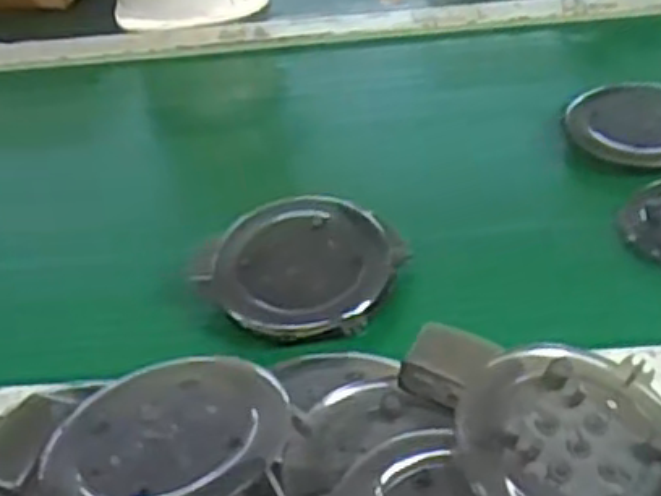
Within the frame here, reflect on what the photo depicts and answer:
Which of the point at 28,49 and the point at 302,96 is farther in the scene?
the point at 302,96

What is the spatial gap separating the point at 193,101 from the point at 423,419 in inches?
24.14

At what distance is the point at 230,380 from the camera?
0.373m

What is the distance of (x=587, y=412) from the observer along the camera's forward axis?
0.347 m

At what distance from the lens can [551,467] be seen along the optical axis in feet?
1.075

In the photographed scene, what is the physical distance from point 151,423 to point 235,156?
1.917ft

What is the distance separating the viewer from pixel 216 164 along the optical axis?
928mm

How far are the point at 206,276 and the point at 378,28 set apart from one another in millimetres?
362

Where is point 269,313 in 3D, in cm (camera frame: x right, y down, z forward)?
(-3.0, 3.2, 47.4)

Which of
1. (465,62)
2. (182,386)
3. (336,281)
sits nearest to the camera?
(182,386)

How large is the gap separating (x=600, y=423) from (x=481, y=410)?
4.6 cm

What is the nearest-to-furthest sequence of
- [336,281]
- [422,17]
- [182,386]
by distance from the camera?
1. [182,386]
2. [336,281]
3. [422,17]

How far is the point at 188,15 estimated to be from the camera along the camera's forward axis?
32.96 inches

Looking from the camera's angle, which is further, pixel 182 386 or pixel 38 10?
pixel 38 10

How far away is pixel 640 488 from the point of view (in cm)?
32.9

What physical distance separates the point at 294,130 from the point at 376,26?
0.163 metres

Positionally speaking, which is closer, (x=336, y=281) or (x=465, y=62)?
(x=336, y=281)

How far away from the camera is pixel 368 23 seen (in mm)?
776

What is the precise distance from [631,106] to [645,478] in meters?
0.323

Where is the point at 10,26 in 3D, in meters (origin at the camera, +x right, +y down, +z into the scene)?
(-0.303, -0.210, 0.931)

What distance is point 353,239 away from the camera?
493 mm

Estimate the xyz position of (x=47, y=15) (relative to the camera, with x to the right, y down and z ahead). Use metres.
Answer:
(-0.268, -0.221, 0.929)

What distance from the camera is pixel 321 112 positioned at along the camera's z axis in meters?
0.902
